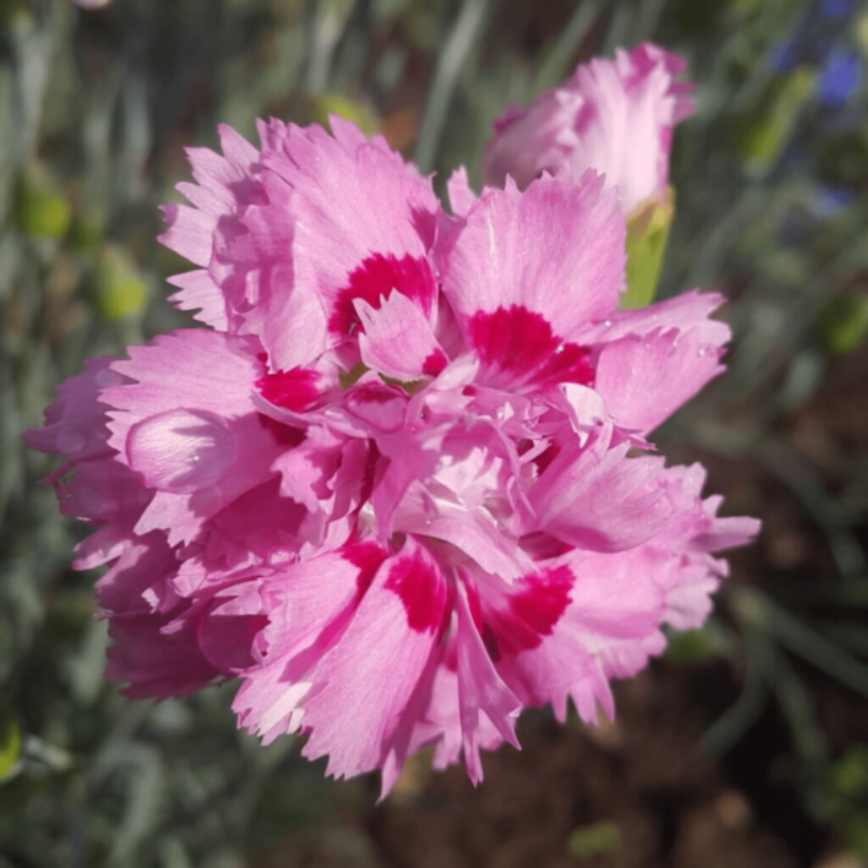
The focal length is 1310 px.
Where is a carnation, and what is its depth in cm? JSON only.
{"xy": [391, 453], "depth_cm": 8.4}
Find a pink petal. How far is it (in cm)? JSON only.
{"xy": [378, 664], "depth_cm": 8.8}
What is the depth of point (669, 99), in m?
0.105
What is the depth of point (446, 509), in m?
0.089
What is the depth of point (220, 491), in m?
0.084
